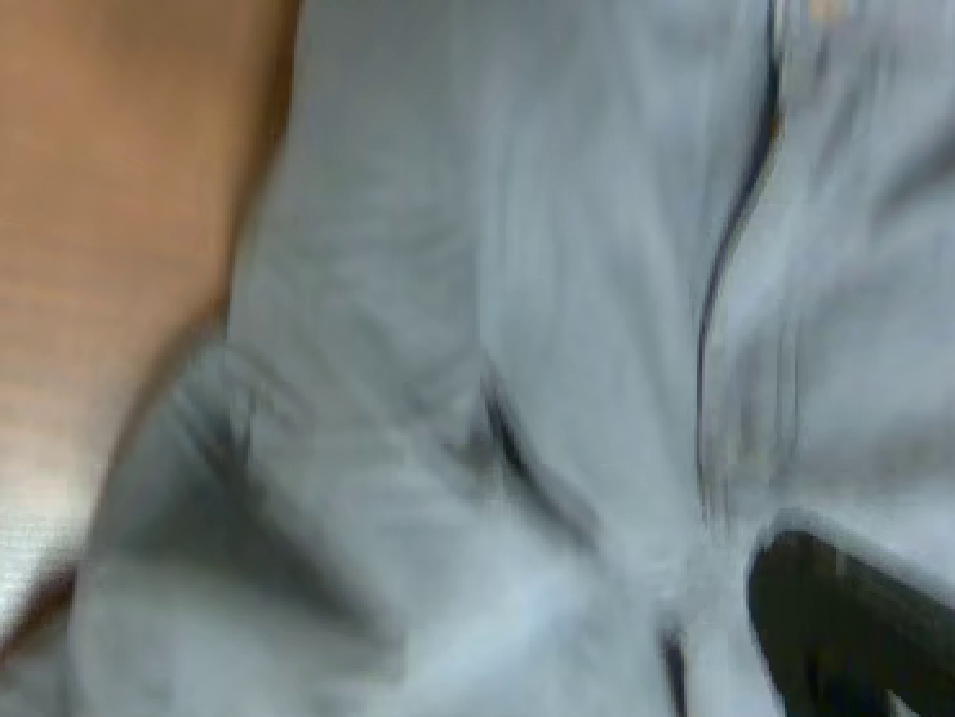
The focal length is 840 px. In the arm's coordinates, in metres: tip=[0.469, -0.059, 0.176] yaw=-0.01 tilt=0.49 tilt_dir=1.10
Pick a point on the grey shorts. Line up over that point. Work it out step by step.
Grey shorts: pixel (708, 266)
Where the gripper would land: (231, 359)
Gap right in the picture ≈ 0.176 m
Gap up in the picture ≈ 0.030 m
Picture right, in the arm's axes = (cos(yaw), sin(yaw)) = (cos(-0.01), sin(-0.01)) = (1.000, -0.010)
Picture up, in the arm's axes = (-sin(yaw), cos(yaw)) = (0.010, 1.000)
Move = gap right * picture right + gap up * picture up = 0.176 * (1.000, -0.010) + 0.030 * (0.010, 1.000) = (0.176, 0.028) m
Goal = tip + move = (0.469, -0.059) + (0.176, 0.028) = (0.645, -0.031) m
Length of the move = sqrt(0.176^2 + 0.028^2) = 0.178 m
Lined up already (within 0.02 m)? 0.178 >= 0.02, so no
